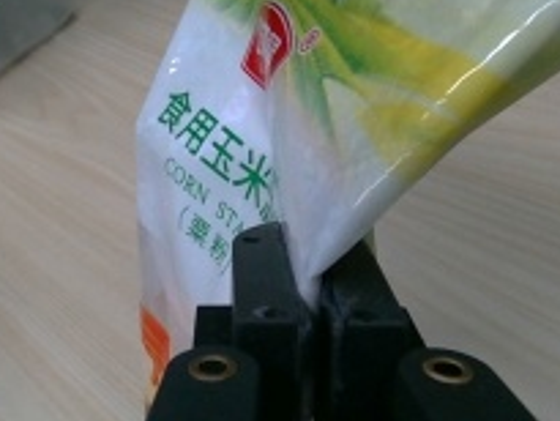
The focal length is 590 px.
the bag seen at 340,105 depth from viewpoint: 3.6 inches
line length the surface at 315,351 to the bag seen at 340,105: 1.4 inches
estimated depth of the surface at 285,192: 4.0 inches
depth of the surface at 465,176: 11.1 inches
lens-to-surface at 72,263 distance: 11.2 inches
